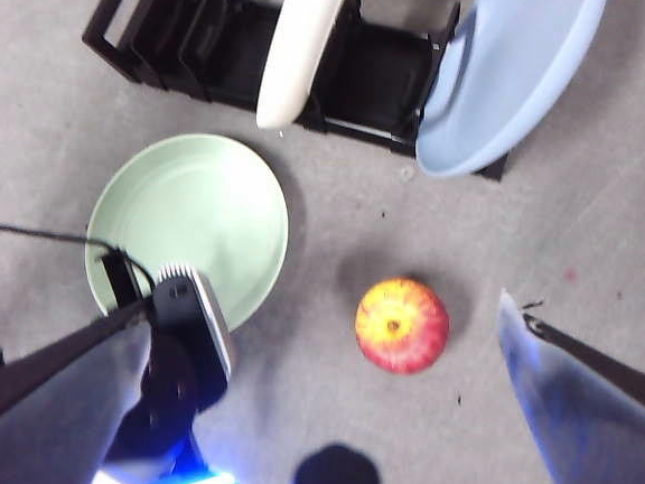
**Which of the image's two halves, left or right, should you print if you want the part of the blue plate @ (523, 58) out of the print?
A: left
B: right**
A

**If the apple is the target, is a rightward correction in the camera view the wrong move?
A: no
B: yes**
A

